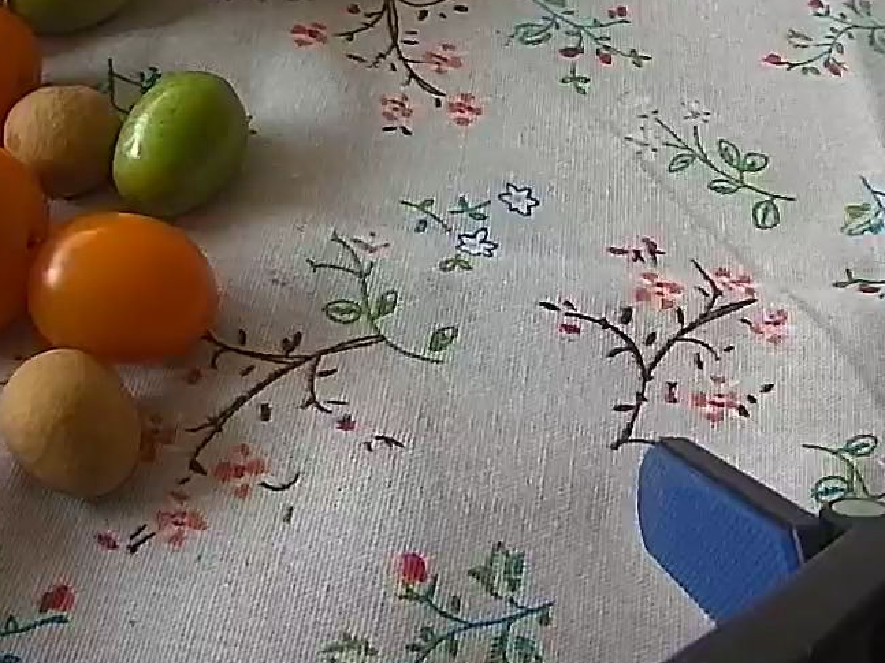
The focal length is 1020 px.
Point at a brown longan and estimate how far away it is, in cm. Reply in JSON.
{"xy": [67, 421], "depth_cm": 17.8}
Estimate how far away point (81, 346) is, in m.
0.194
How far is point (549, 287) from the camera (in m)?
0.218
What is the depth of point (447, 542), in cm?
18.3
